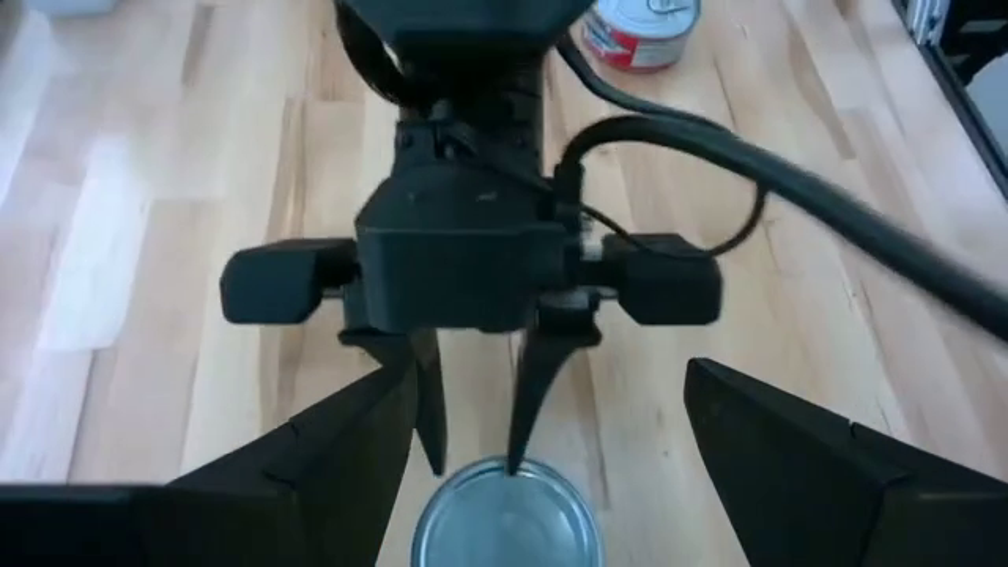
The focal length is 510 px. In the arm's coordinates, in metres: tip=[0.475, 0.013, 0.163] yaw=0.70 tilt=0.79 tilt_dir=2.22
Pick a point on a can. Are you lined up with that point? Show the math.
Can: at (507, 512)
Going straight down, the gripper lands at: (520, 449)
Gap right in the picture: about -0.004 m
Gap up in the picture: about -0.023 m
Picture right, in the arm's axes = (cos(yaw), sin(yaw)) = (cos(0.70), sin(0.70)) = (0.765, 0.644)
Picture up, in the arm's axes = (-sin(yaw), cos(yaw)) = (-0.644, 0.765)
Move = gap right * picture right + gap up * picture up = -0.004 * (0.765, 0.644) + (-0.023) * (-0.644, 0.765) = (0.012, -0.020) m
Goal = tip + move = (0.475, 0.013) + (0.012, -0.020) = (0.487, -0.007) m
Distance to move = sqrt(0.012^2 + (-0.020)^2) = 0.023 m
Lined up (within 0.02 m)? 0.023 >= 0.02, so no
